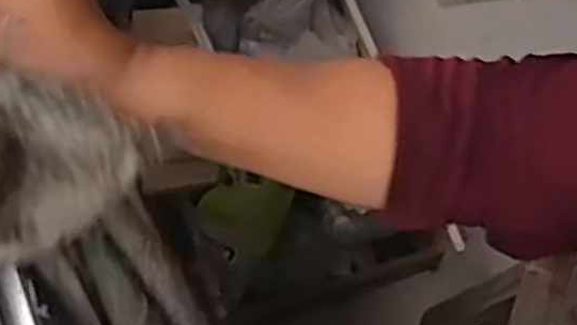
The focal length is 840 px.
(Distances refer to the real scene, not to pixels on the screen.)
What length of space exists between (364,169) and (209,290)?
80.3 centimetres

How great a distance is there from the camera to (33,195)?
1.207ft

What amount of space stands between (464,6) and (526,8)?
0.128 meters

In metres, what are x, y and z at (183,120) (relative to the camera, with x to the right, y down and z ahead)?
(-0.046, -0.019, 0.380)

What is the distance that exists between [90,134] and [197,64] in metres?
0.061

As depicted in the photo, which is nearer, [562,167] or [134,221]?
[562,167]

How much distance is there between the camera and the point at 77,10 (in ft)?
1.159

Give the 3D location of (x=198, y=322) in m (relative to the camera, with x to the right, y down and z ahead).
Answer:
(-0.045, 0.081, 0.453)

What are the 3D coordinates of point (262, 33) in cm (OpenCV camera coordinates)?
(-3.9, -19.5, 127.6)

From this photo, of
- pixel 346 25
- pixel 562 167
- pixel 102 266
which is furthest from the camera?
pixel 346 25

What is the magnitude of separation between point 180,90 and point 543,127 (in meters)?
0.161

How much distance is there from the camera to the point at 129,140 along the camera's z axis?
0.352 meters

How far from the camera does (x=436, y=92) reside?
409mm

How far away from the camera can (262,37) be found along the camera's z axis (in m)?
1.277

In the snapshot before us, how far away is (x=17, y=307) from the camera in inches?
14.97

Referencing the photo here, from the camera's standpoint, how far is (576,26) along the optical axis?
1647mm

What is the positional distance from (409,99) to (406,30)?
1.285 m

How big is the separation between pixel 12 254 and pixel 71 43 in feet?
0.300

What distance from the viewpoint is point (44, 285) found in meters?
0.393

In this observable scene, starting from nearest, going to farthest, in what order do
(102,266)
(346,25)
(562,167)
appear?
(562,167)
(102,266)
(346,25)

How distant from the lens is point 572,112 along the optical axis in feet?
1.159

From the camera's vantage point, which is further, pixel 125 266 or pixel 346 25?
pixel 346 25
